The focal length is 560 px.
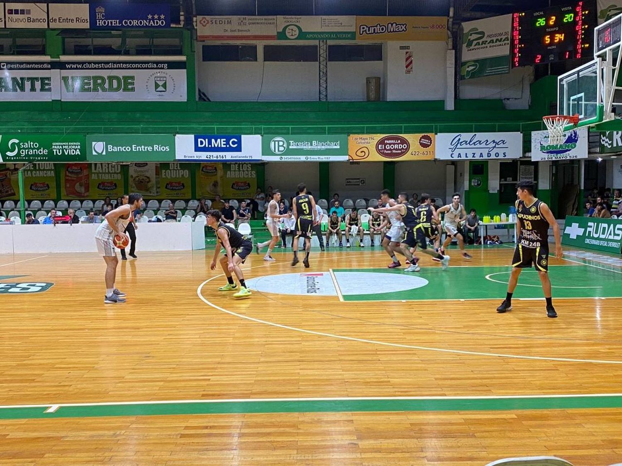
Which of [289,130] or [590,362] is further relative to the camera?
[289,130]

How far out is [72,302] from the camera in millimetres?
9180

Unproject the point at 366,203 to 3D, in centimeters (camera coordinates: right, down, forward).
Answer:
(251, -135, 2520)

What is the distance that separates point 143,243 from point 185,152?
4.20 meters

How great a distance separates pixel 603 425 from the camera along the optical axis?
12.9 feet

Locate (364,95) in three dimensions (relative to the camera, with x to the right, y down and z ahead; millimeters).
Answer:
(2518, -6486, 26312)

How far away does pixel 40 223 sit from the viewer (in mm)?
19812

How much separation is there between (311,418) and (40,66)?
25454 millimetres

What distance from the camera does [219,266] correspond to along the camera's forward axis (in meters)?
13.8

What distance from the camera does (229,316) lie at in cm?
782

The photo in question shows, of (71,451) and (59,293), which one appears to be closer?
(71,451)

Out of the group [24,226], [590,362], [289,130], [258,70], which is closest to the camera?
[590,362]

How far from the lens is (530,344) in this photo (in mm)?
6102

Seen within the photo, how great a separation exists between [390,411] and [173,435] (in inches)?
63.1

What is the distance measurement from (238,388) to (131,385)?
0.97 metres

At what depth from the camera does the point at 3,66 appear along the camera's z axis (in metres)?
24.9

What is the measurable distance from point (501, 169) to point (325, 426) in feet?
72.3

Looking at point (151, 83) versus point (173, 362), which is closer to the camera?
point (173, 362)

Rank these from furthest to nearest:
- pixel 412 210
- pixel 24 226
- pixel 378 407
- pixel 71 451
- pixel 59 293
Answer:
1. pixel 24 226
2. pixel 412 210
3. pixel 59 293
4. pixel 378 407
5. pixel 71 451

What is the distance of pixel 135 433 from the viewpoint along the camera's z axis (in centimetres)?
388

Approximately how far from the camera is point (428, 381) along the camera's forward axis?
4922 mm

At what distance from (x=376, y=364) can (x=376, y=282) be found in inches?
208

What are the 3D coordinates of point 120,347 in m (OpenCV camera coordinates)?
(-2.15, 1.29, 6.26)
